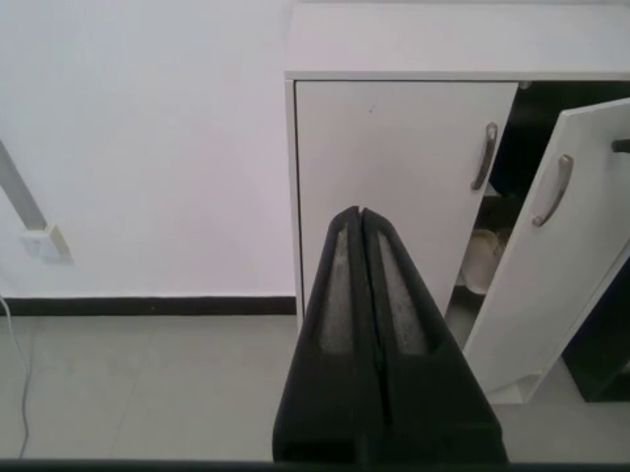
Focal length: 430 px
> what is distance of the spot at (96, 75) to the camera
31.8 in.
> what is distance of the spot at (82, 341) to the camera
47.5 in.
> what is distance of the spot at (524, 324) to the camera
30.5 in.
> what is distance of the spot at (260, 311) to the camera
49.2 in.
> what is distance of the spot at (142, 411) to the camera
42.3 in.
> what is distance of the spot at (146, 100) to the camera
33.0 in.
